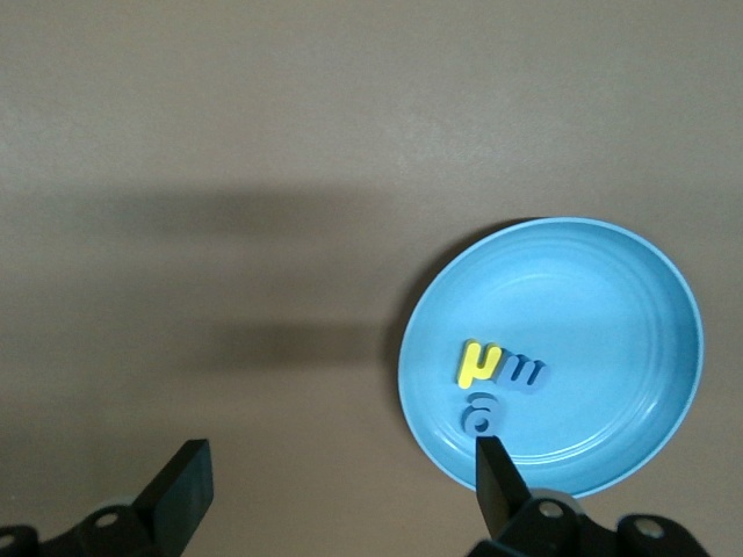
Placing a thin print of this photo face up on a lightbox and looking down, which side would the blue plate at (604,302) appear on: right or left? Answer in JSON.
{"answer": "right"}
If the gripper was sweeping rightward in the camera view to line up with the yellow letter at (476,363) and stopped now, which describes its error, stopped short or overshot? Answer in JSON.
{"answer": "stopped short"}
